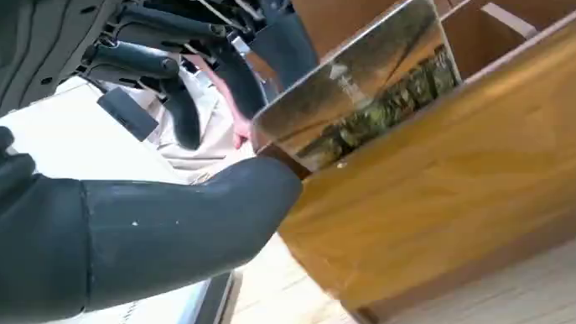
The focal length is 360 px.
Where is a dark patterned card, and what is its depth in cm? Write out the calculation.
Pixel: (389, 71)
Edge pixels: (275, 144), (443, 35)
Apparent span = √((443 - 275)² + (144 - 35)²) = 200 px
Physical span ≈ 5.7 cm
Depth = focal length · physical span / apparent span = 360 · 5.7 / 200 = 10.3 cm
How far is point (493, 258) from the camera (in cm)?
13.5
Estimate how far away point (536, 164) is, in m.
0.115
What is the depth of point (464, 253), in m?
0.136
